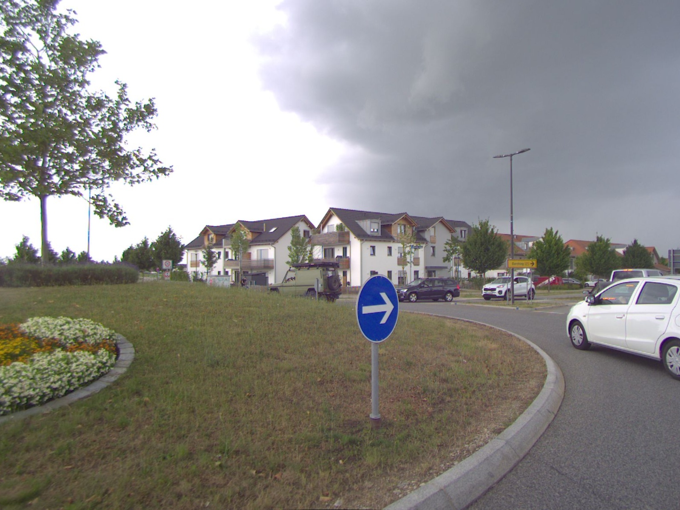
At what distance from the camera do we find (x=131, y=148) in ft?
40.3

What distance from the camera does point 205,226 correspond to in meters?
65.7

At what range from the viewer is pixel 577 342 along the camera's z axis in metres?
8.40

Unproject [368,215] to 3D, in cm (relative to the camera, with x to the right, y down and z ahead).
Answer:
(376, -496, 5508)

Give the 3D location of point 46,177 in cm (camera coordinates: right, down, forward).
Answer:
(-705, -180, 999)

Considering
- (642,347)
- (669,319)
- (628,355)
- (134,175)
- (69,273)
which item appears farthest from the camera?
(134,175)

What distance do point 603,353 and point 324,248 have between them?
48.6 meters

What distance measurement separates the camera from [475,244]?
3897 cm

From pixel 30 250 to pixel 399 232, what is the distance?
124 feet

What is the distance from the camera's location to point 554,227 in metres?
46.3

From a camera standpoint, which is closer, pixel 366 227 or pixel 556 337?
pixel 556 337

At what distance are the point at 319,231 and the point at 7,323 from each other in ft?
157

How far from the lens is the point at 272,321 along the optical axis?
23.3ft

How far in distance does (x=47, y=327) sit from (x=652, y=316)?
331 inches

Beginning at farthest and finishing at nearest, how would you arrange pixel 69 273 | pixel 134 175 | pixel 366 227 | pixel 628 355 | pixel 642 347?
pixel 366 227 → pixel 134 175 → pixel 69 273 → pixel 628 355 → pixel 642 347

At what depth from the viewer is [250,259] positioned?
58.9 metres

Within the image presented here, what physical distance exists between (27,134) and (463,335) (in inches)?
400

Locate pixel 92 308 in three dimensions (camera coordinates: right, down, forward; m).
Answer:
(-3.78, 0.79, 6.34)

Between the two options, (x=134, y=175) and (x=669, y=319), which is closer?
(x=669, y=319)

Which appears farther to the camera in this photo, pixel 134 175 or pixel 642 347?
pixel 134 175

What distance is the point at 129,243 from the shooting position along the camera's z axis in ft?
213

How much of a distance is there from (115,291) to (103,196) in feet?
12.9

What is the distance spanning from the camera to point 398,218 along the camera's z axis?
146 ft
